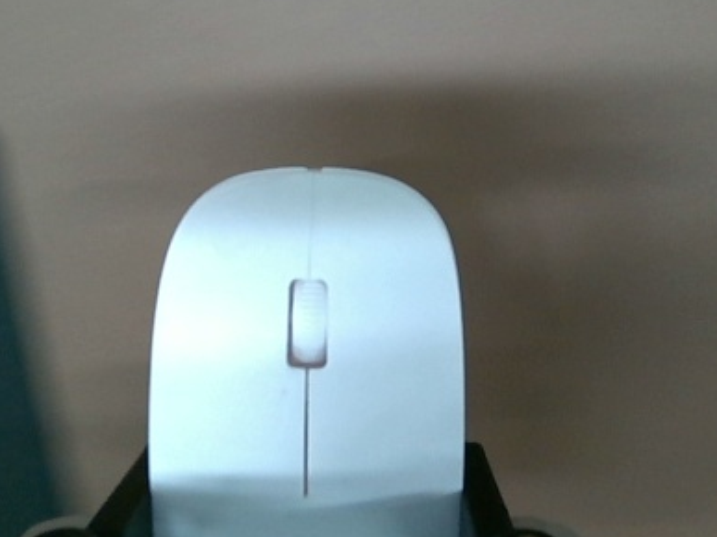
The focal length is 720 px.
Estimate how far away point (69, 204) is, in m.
0.205
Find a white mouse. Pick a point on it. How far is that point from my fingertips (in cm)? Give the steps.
Where the fingertips would meet: pixel (312, 477), depth ≈ 16.4 cm
White mouse: pixel (308, 337), depth ≈ 12.9 cm
Forward = object depth - fingertip depth = 12.9 - 16.4 = -3.5 cm
Right of the fingertips ≈ 0.1 cm
Down from the fingertips ≈ -3.9 cm
Total distance = √(forward² + right² + down²) = √((-3.5)² + 0.1² + (-3.9)²) = 5.2 cm
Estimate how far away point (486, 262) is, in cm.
20.1
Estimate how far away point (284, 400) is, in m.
0.127
